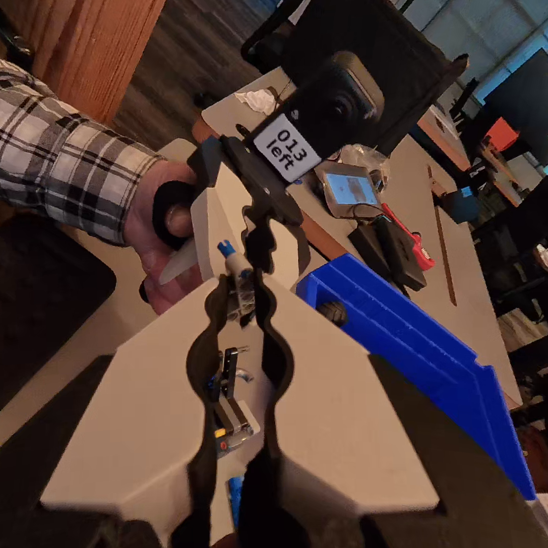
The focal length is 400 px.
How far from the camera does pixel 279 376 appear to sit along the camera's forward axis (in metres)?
0.101

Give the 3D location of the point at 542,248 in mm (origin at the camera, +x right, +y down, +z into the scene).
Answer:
(1762, -140, 2823)

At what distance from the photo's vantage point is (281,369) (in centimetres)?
10.1

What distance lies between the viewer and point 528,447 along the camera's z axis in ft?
6.386

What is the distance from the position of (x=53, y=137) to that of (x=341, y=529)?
1.034 feet

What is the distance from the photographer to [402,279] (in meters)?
0.633

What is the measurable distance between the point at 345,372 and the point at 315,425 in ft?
0.057

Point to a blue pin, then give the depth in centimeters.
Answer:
[226, 248], 16.2 centimeters

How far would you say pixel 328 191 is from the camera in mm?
702

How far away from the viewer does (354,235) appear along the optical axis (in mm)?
677

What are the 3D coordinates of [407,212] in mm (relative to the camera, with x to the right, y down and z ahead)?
(318, -138, 1015)

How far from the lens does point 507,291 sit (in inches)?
97.09

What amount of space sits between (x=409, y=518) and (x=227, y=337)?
0.367m

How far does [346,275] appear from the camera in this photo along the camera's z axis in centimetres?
49.8
